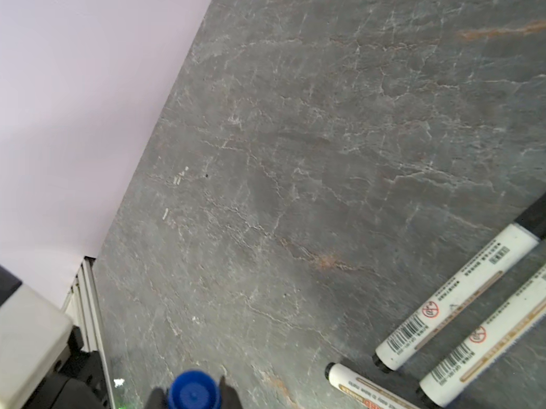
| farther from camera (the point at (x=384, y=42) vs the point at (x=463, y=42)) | The point at (x=384, y=42) |
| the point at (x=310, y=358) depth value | 27 cm |
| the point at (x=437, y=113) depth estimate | 26 cm |
